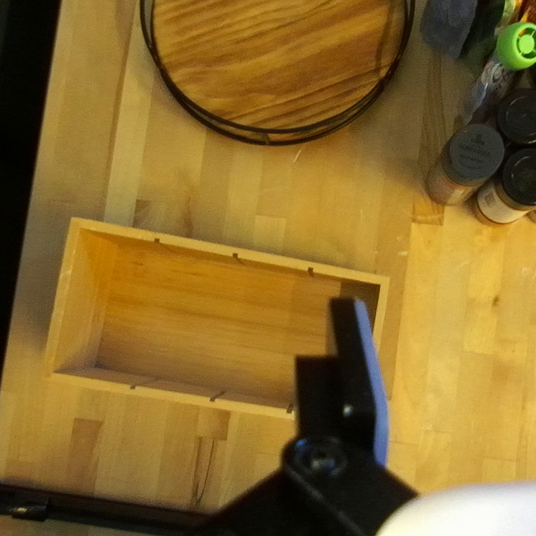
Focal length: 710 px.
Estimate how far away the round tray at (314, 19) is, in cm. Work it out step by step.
Actual span ~ 24.6 cm
Endpoints: (141, 19), (412, 19)
Apparent span = 412 - 141 = 271 px
Depth = focal length * actual span / apparent span = 710 * 24.6 / 271 = 64.5 cm
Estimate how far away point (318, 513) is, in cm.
9.9
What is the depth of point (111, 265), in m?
0.631
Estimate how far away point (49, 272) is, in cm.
66.1
